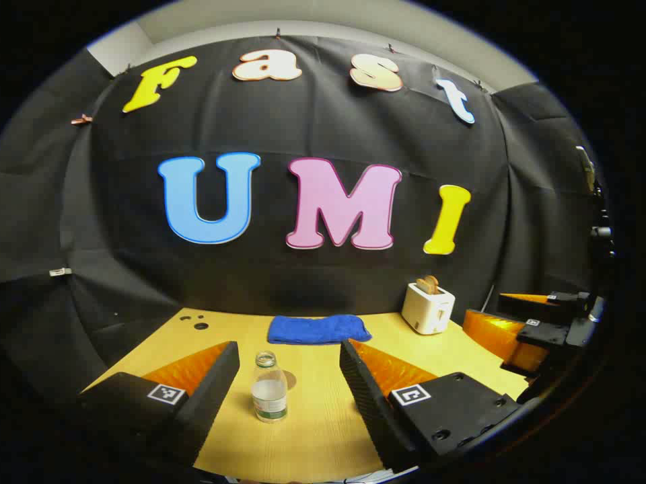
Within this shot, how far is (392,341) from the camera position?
608 mm

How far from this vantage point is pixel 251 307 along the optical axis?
27.89 inches

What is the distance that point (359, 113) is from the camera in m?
0.601

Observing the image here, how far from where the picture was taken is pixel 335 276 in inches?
28.08

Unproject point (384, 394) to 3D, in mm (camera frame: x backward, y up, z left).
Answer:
(-77, -83, -34)

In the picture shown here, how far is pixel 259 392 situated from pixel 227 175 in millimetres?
626

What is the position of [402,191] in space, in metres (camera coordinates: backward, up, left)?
(-0.671, 0.190, -0.269)

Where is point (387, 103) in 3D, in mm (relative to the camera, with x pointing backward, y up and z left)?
(-604, 562, -257)

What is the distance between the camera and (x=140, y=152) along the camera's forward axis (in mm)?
495

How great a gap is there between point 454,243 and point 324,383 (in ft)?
2.321

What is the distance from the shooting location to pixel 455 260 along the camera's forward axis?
2.459ft

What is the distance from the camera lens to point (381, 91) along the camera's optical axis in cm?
59.2

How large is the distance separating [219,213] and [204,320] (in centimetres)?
45.9

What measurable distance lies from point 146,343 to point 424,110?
136.2cm

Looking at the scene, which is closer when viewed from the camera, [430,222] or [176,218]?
[176,218]

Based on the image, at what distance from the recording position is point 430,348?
0.541 meters

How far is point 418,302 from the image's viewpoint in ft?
2.238

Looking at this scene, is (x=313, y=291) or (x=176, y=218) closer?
(x=176, y=218)

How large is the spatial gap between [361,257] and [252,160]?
1.609 feet

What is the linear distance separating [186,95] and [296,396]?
3.632 ft
